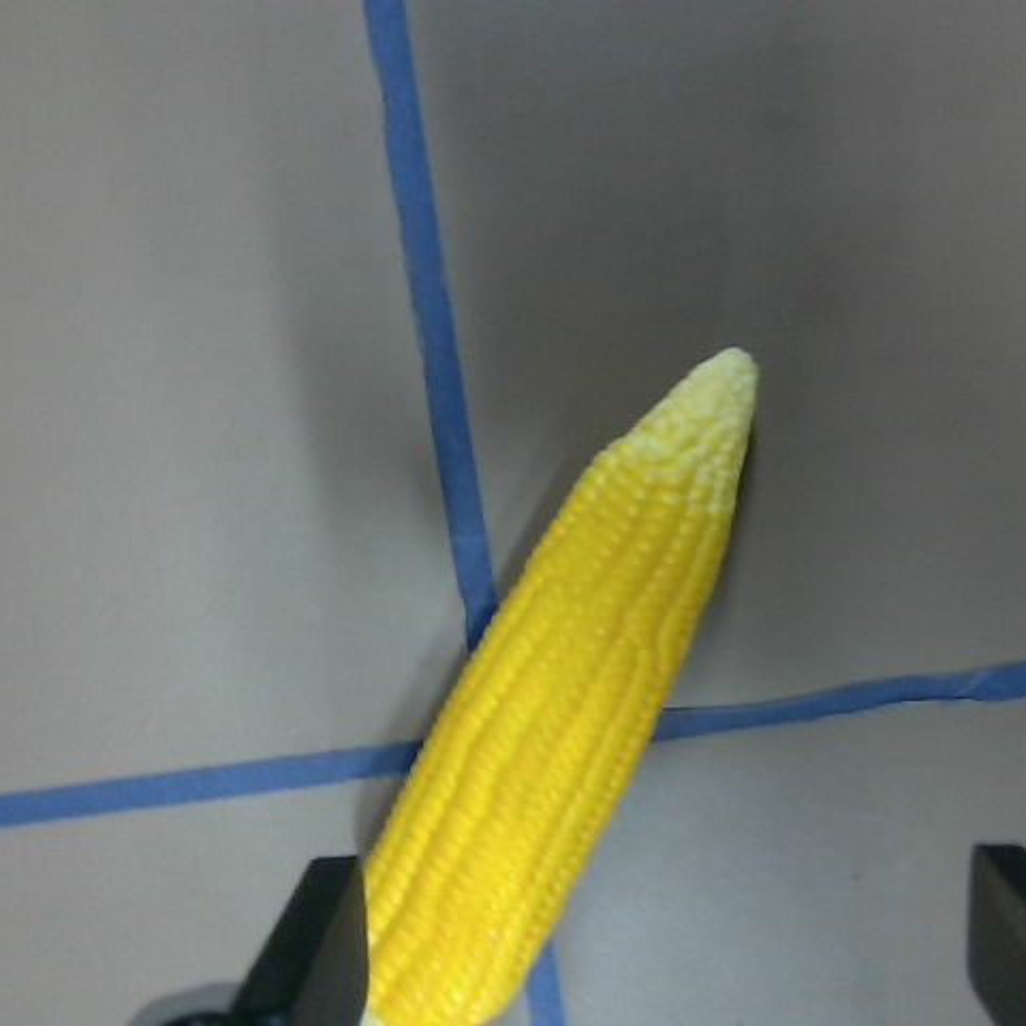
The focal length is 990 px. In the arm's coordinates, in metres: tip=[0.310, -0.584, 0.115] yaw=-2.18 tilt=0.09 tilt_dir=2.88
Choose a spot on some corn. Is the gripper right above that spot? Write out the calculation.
Corn: at (554, 727)
Where the gripper would land: (622, 680)
Gap right in the picture ≈ -0.017 m
Gap up in the picture ≈ -0.011 m
Picture right, in the arm's axes = (cos(yaw), sin(yaw)) = (cos(-2.18), sin(-2.18)) = (-0.572, -0.820)
Picture up, in the arm's axes = (-sin(yaw), cos(yaw)) = (0.820, -0.572)
Move = gap right * picture right + gap up * picture up = -0.017 * (-0.572, -0.820) + (-0.011) * (0.820, -0.572) = (0.001, 0.020) m
Goal = tip + move = (0.310, -0.584) + (0.001, 0.020) = (0.311, -0.564) m
Distance to move = sqrt(0.001^2 + 0.020^2) = 0.02002 m
Lined up (within 0.02 m)? 0.02002 >= 0.02, so no
